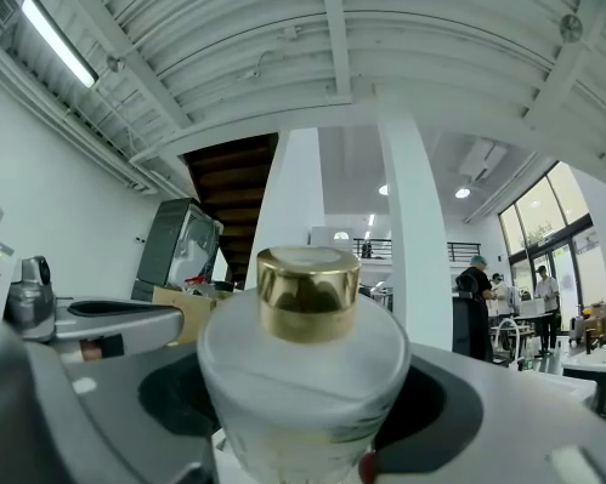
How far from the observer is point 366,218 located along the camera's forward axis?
636.2 cm

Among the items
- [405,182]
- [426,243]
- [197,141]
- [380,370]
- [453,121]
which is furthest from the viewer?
[197,141]

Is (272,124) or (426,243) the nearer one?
(426,243)

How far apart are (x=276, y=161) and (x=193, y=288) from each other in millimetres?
1156

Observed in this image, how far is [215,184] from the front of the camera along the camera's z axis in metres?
2.304

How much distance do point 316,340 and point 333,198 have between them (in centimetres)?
661.9

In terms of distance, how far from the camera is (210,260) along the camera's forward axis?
5.961 feet

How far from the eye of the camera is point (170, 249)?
1420mm

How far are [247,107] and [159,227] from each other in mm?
1400

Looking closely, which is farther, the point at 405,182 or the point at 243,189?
the point at 243,189

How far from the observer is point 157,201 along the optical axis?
113.81 inches

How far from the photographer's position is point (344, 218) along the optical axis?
255.76 inches

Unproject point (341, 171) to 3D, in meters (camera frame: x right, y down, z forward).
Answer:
(1.148, -2.109, 5.281)

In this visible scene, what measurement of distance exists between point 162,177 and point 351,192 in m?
5.266

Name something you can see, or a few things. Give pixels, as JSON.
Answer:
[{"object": "frosted white bottle", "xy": [304, 377]}]

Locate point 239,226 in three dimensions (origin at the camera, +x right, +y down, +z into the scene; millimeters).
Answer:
(-919, -234, 2618)

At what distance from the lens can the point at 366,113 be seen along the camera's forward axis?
4.227 ft

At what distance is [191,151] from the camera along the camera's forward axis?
1.827 metres
